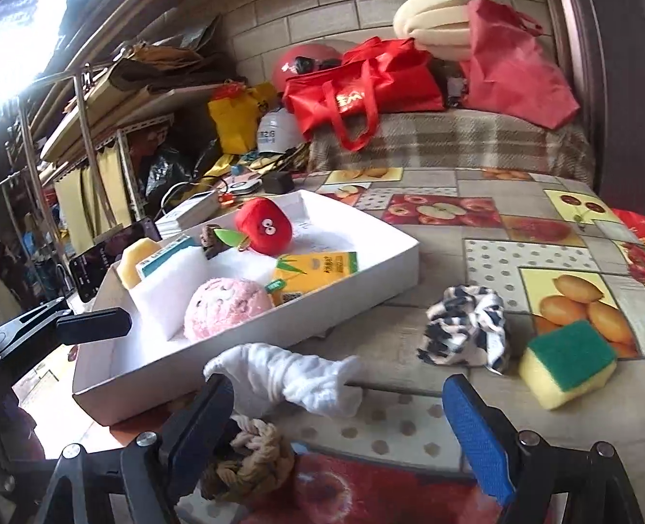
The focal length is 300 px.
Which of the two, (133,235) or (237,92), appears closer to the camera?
(133,235)

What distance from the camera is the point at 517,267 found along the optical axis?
24.7 cm

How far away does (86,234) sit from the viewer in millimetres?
1275

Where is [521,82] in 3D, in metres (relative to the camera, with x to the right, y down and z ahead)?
(0.415, -0.407, 0.452)

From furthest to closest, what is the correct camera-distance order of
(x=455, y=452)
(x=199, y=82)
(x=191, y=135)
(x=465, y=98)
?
(x=191, y=135) → (x=199, y=82) → (x=465, y=98) → (x=455, y=452)

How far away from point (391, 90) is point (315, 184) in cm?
29.7

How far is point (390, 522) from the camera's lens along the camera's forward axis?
9.5 centimetres

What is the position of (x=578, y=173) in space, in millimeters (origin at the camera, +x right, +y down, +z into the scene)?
(573, -225, 472)

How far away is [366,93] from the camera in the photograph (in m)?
0.61

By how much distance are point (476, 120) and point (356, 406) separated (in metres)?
0.66

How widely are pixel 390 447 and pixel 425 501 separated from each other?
0.124ft

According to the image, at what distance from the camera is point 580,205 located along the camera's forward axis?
0.34 meters

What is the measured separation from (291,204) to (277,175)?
0.20 meters

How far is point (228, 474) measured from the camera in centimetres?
10.9

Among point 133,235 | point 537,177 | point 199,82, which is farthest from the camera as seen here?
point 199,82

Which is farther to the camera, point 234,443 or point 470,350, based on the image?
point 470,350

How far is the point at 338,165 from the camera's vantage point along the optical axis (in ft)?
2.57

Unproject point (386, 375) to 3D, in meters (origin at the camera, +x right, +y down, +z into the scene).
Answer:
(0.041, 0.071, 0.177)

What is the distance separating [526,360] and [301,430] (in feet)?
0.46

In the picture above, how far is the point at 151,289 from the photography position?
22.6 cm

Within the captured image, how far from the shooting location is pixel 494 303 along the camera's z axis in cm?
16.2

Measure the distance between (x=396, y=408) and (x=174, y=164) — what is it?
1.12 meters

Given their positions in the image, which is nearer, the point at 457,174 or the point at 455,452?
the point at 455,452
